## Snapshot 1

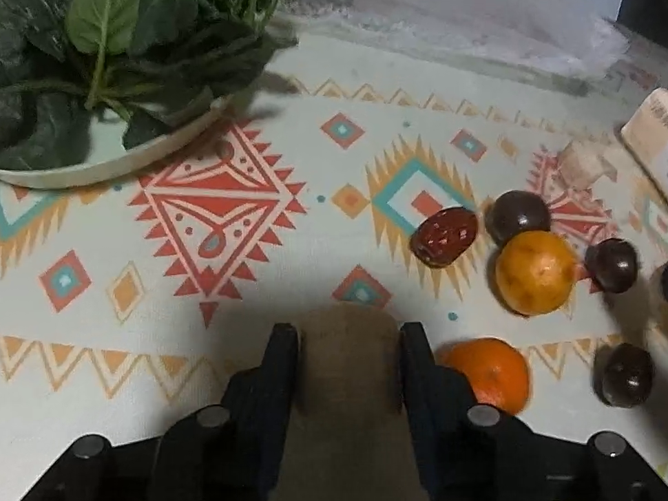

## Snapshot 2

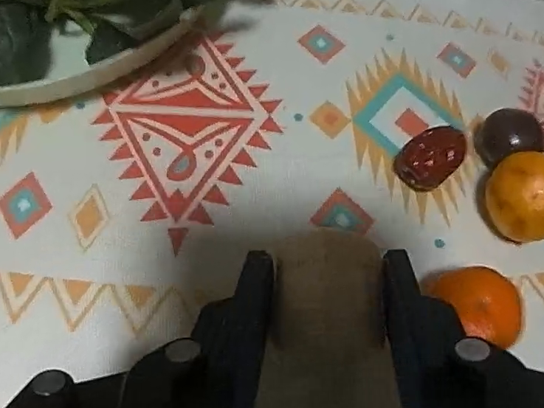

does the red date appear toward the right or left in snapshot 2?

right

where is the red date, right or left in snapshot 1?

right

